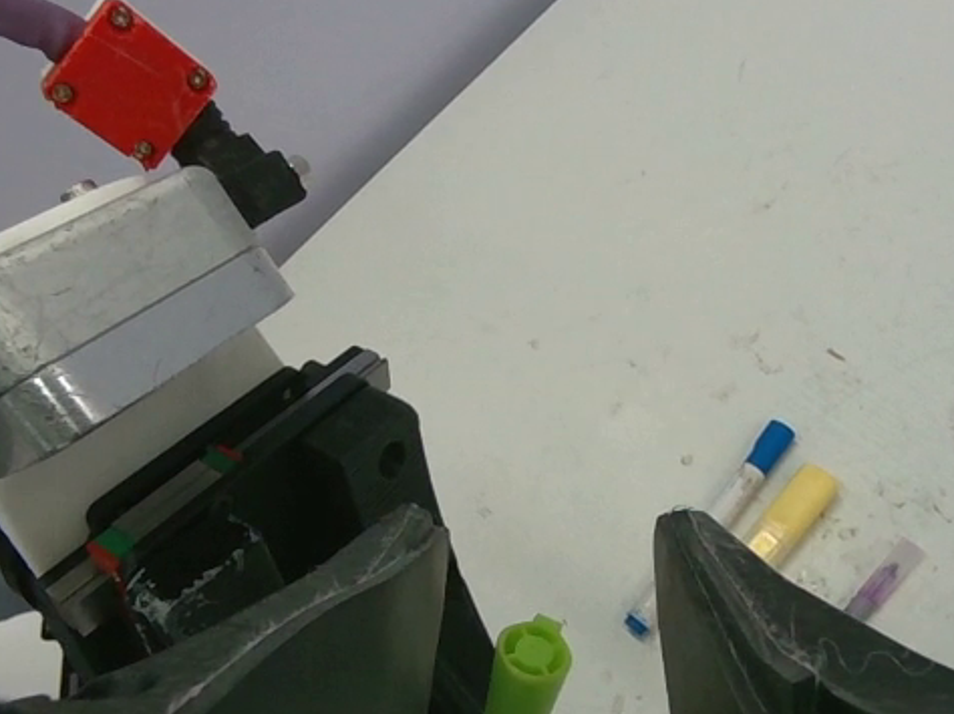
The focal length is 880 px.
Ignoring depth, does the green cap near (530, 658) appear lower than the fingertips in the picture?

Yes.

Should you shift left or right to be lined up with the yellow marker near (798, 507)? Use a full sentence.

Measured against the claw, the yellow marker near (798, 507) lies right.

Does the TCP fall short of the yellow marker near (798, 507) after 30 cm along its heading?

No.

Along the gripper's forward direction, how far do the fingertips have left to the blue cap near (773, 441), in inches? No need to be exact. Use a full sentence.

In the gripper's forward direction, the gap from the tips to the blue cap near (773, 441) measures 9 in.

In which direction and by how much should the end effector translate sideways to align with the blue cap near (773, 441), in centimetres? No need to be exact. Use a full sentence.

The sideways correction needed to align the end effector with the blue cap near (773, 441) is 12 cm to the right.

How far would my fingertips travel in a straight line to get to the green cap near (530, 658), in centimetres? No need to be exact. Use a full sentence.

The green cap near (530, 658) lies roughly 2 cm from the fingertips.

